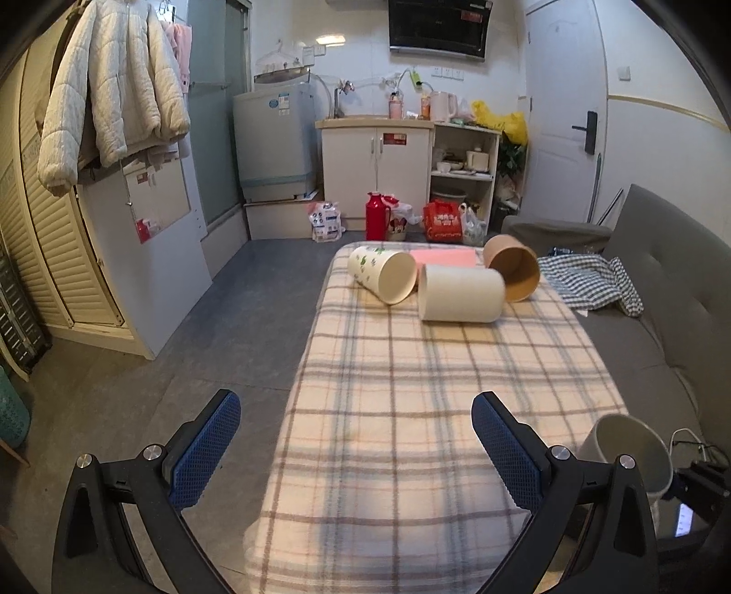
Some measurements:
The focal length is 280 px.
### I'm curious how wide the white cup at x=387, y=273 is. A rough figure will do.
62 mm

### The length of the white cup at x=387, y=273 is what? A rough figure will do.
97 mm

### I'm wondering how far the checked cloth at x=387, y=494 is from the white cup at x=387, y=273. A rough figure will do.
253 mm

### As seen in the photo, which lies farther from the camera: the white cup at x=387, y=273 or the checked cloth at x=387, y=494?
the white cup

